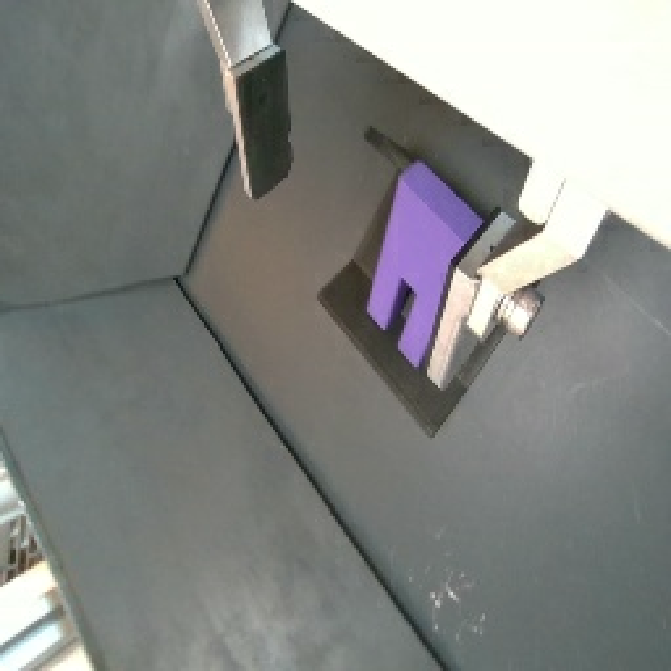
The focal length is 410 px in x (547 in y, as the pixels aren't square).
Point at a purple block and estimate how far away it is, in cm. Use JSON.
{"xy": [431, 224], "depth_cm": 23.3}
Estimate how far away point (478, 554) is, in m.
0.314
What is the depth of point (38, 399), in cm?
40.0
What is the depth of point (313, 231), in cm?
36.3
